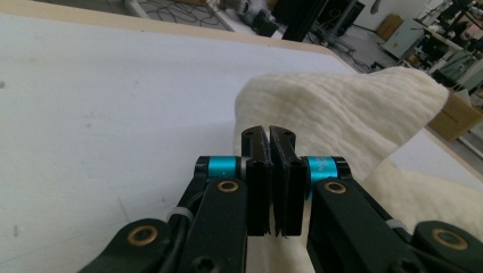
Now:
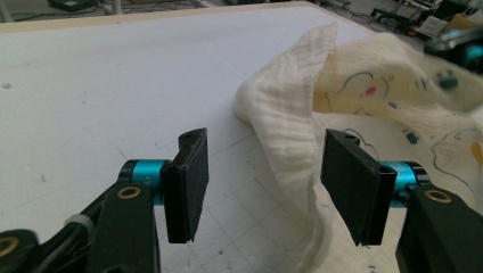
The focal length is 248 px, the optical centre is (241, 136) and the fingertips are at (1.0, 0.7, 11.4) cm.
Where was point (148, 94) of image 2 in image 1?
[163, 129]
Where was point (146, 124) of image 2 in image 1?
[155, 169]
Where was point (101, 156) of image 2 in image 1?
[97, 207]
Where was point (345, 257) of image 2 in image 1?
out of view
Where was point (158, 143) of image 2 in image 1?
[166, 199]
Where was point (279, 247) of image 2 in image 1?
out of view
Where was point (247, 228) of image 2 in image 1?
out of view
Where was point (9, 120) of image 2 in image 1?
out of view
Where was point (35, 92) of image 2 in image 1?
[34, 100]
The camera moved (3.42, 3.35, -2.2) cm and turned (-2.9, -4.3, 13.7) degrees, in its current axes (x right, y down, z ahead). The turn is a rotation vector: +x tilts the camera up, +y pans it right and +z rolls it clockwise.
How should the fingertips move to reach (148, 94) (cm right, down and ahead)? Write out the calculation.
In image 1: (163, 129)
Lens distortion: small
With the camera's turn undone = (163, 129) rotated by (2.9, 4.3, -13.7) degrees = (182, 133)
Parallax in y = 133 − 94 = 39 px
Pixels from centre = 133 − 136 = -3 px
Depth = (focal length × move down − pixels from centre × move ahead) ÷ parallax = (248 × 3.35 − (-3) × (-2.2)) ÷ 39 = (830.8 − 6.6) ÷ 39 = 824.2 ÷ 39 = 21.1 cm
Right of the camera = (x − centre x) × depth ÷ focal length = (148 − 241) × 21.1 ÷ 248 = -7.9 cm
Down from the camera = (y − centre y) × depth ÷ focal length = (94 − 136) × 21.1 ÷ 248 = -3.6 cm
From the fingertips = (right, down, depth) − fingertips = (-7.9, -3.6, 21.1) − (1.0, 0.7, 11.4) = (-8.9, -4.3, 9.7) cm
Between the fingers? no
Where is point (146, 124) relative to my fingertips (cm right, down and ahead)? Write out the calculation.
In image 1: (155, 169)
Lens distortion: small
With the camera's turn undone = (155, 169) rotated by (2.9, 4.3, -13.7) degrees = (184, 173)
Parallax in y = 173 − 124 = 49 px
Pixels from centre = 173 − 136 = 37 px
Depth = (focal length × move down − pixels from centre × move ahead) ÷ parallax = (248 × 3.35 − 37 × (-2.2)) ÷ 49 = (830.8 − (-81.4)) ÷ 49 = 912.2 ÷ 49 = 18.6 cm
Right of the camera = (x − centre x) × depth ÷ focal length = (146 − 241) × 18.6 ÷ 248 = -7.1 cm
Down from the camera = (y − centre y) × depth ÷ focal length = (124 − 136) × 18.6 ÷ 248 = -0.9 cm
From the fingertips = (right, down, depth) − fingertips = (-7.1, -0.9, 18.6) − (1.0, 0.7, 11.4) = (-8.1, -1.6, 7.2) cm
Between the fingers? no
